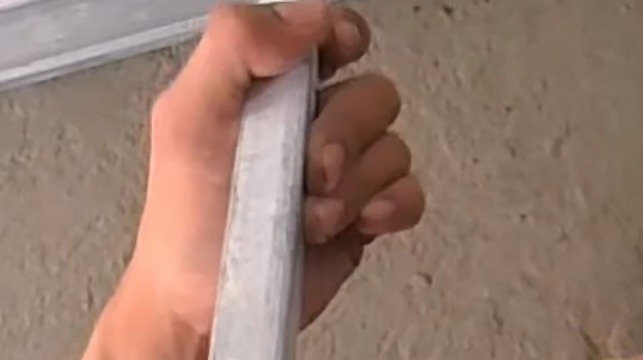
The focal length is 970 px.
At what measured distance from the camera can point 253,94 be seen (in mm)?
275

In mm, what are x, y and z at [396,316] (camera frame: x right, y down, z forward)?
(41, 73, 531)

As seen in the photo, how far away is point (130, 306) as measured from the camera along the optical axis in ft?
0.948

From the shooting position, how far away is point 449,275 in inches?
21.00

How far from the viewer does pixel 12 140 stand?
0.546 meters

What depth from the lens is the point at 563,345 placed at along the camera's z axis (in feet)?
1.723

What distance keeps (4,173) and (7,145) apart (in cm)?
1.5

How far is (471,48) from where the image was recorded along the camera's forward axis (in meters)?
0.543

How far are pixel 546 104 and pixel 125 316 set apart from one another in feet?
1.056

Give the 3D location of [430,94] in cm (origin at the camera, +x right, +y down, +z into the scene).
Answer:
(6.1, -4.8, 54.0)

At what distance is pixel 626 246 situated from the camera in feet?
1.739

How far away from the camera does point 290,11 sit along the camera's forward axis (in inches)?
10.71

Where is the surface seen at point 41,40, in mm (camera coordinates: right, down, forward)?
(-155, -78, 537)

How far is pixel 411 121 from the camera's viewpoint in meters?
0.539
